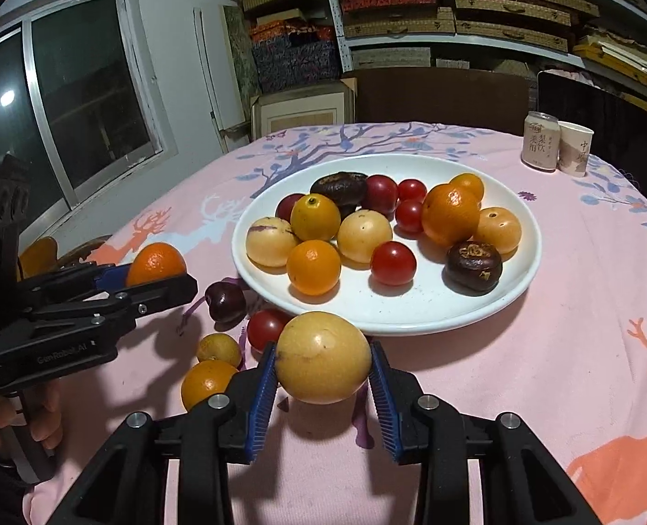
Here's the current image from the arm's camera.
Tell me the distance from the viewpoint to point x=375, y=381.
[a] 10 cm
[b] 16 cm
[a] 10 cm
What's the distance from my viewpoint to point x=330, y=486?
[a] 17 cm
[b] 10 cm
[b] 10 cm
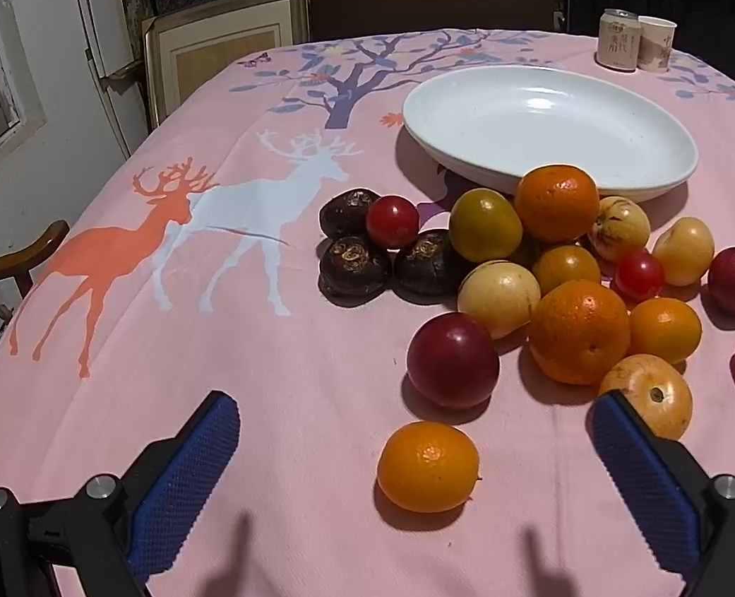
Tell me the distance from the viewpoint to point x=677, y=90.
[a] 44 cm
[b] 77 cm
[a] 44 cm
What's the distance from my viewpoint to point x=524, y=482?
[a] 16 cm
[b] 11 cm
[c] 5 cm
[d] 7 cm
[a] 16 cm
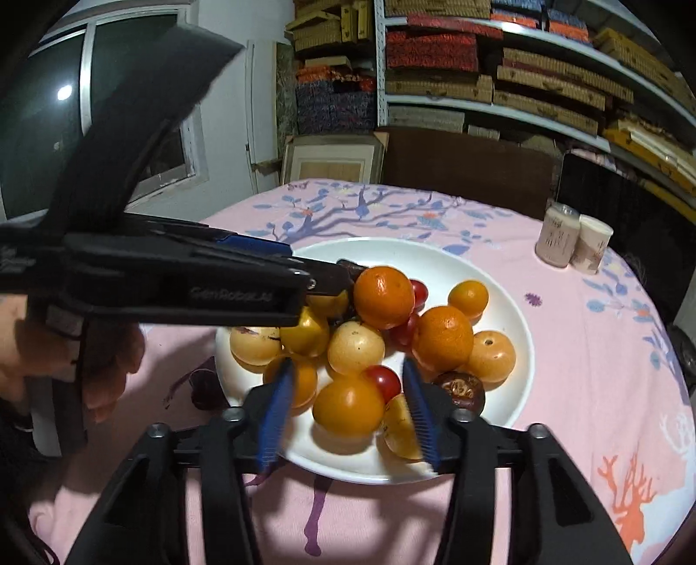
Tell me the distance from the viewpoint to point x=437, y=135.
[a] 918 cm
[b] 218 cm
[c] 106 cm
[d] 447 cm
[c] 106 cm
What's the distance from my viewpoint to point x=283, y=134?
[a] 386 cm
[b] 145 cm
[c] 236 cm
[b] 145 cm
